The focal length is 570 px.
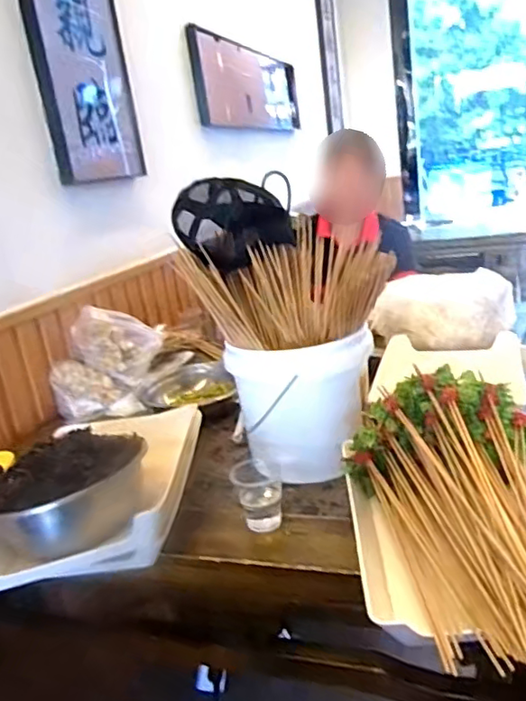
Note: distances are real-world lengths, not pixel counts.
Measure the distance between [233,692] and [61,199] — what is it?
1.204m

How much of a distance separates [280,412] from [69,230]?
2.973 feet

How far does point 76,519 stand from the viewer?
67.9 cm

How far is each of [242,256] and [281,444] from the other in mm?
268

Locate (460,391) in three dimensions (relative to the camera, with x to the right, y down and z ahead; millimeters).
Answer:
(239, 47, 677)

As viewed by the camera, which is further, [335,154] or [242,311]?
[335,154]

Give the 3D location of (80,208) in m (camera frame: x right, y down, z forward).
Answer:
(-0.438, -0.348, 1.412)

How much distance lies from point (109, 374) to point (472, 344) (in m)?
0.759

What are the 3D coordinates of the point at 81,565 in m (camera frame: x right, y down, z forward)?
(-0.203, 0.241, 0.670)

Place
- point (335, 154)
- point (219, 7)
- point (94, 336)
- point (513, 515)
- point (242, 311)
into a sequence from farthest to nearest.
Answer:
1. point (219, 7)
2. point (335, 154)
3. point (94, 336)
4. point (242, 311)
5. point (513, 515)

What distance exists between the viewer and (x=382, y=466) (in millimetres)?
696

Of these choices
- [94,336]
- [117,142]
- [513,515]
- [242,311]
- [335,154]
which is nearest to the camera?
[513,515]

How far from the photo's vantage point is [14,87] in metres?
1.193

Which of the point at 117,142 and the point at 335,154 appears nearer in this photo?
the point at 117,142

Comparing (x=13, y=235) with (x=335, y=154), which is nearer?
(x=13, y=235)

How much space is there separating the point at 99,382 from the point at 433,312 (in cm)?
70.9

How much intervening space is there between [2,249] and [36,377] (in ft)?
1.054

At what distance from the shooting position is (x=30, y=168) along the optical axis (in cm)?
128.2

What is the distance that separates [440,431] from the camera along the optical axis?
675 mm

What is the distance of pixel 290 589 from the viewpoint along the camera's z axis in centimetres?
68.5

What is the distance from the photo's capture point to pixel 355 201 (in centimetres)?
167.9

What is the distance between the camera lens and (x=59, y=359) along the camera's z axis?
1310 millimetres

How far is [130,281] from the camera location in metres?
1.507
